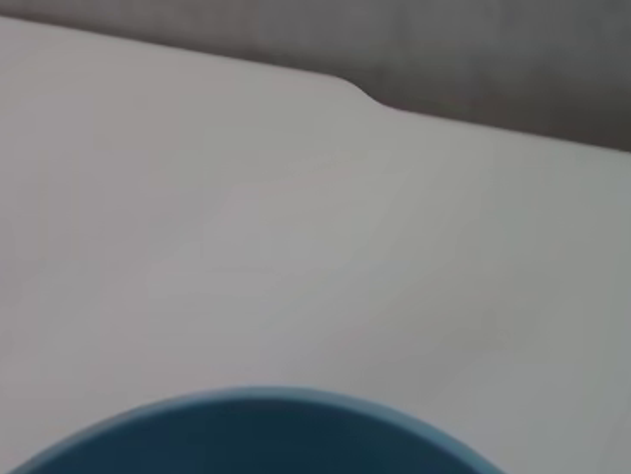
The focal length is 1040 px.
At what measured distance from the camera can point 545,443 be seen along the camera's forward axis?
0.358 meters

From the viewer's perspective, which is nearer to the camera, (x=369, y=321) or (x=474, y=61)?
(x=369, y=321)

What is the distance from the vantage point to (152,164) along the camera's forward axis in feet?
1.793

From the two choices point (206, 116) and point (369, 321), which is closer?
point (369, 321)

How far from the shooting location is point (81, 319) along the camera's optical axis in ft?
1.453

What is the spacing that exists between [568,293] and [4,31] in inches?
17.88

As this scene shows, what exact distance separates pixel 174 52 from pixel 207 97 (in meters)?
0.073

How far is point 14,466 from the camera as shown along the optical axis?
0.376 meters

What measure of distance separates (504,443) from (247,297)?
5.29 inches

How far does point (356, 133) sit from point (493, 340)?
183 millimetres

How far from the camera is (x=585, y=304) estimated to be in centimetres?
41.8

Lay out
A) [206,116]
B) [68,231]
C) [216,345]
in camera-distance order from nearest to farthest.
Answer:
1. [216,345]
2. [68,231]
3. [206,116]

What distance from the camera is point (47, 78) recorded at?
646 millimetres

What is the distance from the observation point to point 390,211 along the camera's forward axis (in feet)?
1.602

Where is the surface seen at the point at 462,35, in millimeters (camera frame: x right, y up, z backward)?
(80, 109, -561)

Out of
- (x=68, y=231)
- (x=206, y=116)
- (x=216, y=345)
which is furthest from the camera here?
(x=206, y=116)

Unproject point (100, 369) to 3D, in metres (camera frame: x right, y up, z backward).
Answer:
(-0.084, -0.052, -0.415)

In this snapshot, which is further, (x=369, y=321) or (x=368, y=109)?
(x=368, y=109)

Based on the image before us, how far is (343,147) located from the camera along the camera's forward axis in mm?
542

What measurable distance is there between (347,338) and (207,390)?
0.059 metres

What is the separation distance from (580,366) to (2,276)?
0.835 ft

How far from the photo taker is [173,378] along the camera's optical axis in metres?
0.406

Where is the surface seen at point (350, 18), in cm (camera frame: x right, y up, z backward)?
(2.0, 12.5, -59.3)
